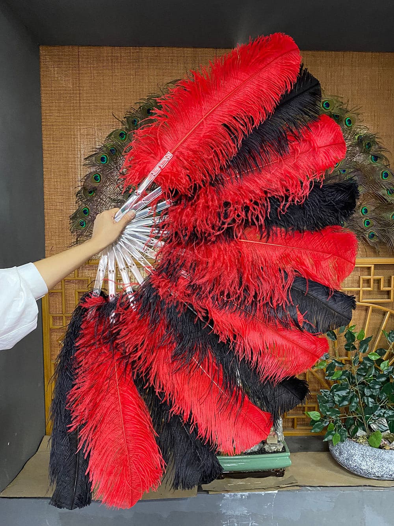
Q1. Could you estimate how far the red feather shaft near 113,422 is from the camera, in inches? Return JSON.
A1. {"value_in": 53.3}

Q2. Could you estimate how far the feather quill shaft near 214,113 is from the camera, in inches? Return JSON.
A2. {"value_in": 51.6}

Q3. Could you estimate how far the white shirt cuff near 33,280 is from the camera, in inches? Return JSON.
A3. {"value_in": 50.0}

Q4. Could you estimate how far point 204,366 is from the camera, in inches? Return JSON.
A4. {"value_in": 53.3}

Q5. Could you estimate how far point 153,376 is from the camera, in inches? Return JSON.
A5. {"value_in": 52.7}

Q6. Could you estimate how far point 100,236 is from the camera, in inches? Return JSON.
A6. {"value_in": 53.3}

